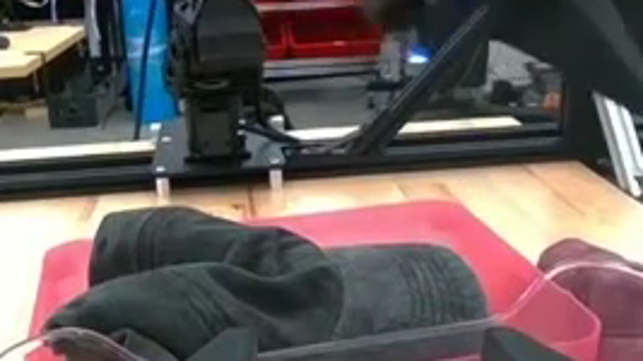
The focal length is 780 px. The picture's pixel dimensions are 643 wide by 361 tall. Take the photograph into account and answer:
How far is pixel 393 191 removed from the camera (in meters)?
0.734

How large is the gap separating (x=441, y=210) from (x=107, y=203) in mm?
355

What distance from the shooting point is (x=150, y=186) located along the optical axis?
2.487 feet

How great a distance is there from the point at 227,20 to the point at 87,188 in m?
0.216

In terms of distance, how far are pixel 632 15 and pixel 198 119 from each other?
487 mm

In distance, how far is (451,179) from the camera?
0.759 m

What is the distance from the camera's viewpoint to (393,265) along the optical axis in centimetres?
38.6

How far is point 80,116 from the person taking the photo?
3.192 meters

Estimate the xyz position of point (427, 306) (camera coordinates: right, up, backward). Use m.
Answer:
(0.049, -0.059, -0.363)

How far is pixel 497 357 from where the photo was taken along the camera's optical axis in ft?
0.318

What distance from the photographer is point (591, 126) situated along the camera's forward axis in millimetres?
787

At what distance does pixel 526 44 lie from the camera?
1.074 ft

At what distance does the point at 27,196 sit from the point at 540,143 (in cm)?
51.8

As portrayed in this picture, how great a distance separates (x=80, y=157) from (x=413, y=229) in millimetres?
444

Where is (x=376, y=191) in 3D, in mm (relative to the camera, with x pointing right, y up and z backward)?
(51, -11, -735)

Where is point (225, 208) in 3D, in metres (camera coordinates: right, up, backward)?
(-0.087, -0.026, -0.701)

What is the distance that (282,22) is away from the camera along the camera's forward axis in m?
4.227

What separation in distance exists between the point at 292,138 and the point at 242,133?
2.37 inches
